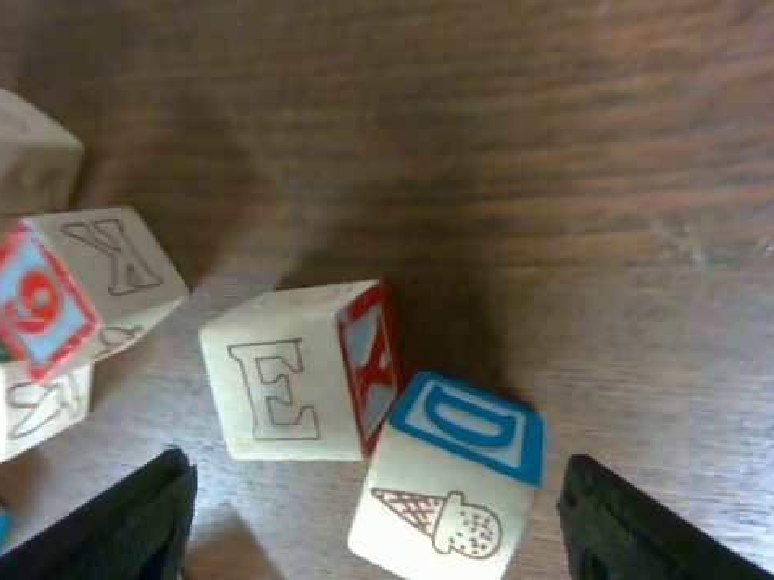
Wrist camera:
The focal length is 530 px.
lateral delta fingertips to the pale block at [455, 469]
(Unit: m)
0.014 m to the right
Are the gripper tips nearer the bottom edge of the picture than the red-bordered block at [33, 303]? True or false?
True
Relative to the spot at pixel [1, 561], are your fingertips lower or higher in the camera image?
Higher
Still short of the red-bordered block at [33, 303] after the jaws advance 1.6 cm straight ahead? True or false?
True
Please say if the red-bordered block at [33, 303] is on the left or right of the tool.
Left
